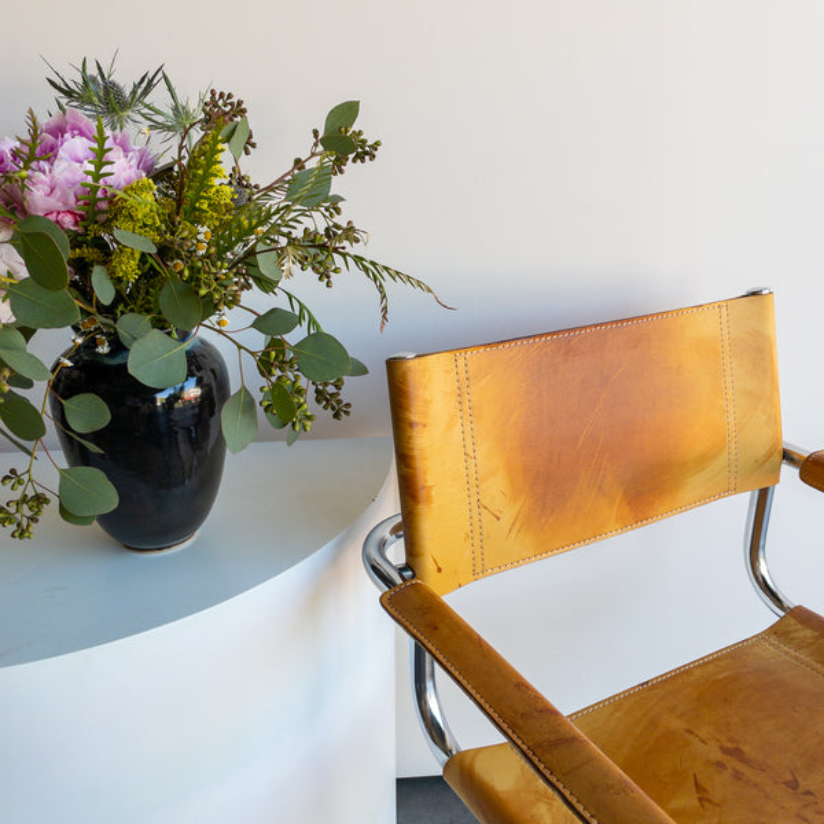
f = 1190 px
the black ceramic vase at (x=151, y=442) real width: 0.8 feet.
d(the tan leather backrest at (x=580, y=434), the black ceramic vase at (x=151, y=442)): 1.7 feet.
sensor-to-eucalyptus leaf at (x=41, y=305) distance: 3.9 feet.
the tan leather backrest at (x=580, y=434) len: 1.6 feet.
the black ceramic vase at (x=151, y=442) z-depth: 4.4 feet.
